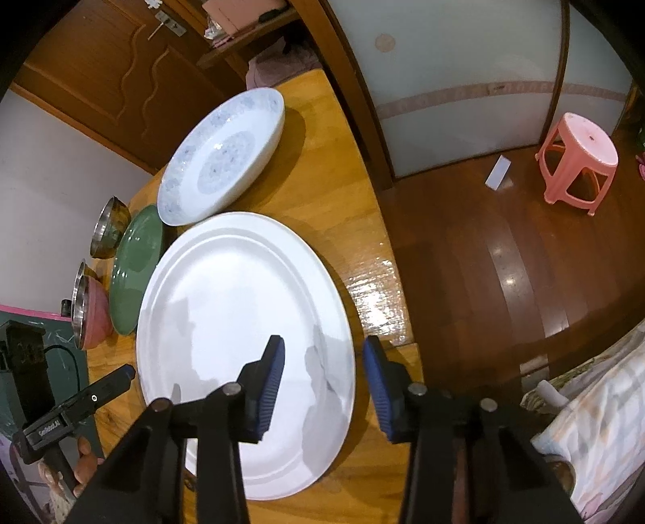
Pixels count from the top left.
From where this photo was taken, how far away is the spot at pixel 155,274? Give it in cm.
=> 20.2 cm.
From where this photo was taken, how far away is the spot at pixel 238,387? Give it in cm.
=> 7.7 cm.
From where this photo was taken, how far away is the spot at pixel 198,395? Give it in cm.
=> 17.7 cm.
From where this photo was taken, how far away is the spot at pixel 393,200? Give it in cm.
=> 87.7 cm.
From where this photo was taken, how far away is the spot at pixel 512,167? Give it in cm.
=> 69.8 cm.
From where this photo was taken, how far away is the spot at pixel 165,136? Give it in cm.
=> 101.2 cm.
